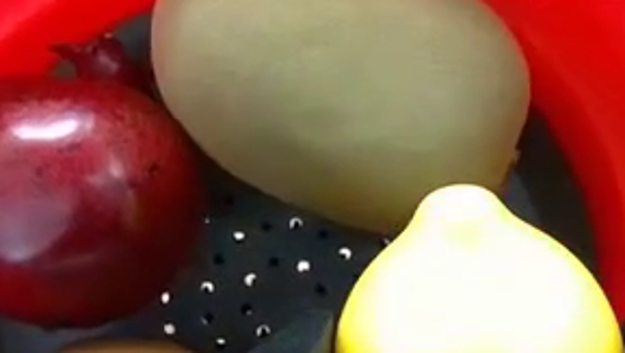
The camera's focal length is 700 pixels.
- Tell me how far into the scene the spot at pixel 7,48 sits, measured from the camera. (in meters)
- 0.138 m
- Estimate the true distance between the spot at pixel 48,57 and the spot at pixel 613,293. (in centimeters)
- 11.9 cm
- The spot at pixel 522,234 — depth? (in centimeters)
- 8.9 cm
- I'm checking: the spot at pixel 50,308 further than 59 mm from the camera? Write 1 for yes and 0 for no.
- 1
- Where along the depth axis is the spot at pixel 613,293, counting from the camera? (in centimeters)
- 13.4 cm
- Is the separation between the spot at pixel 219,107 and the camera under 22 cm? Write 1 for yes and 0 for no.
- 1
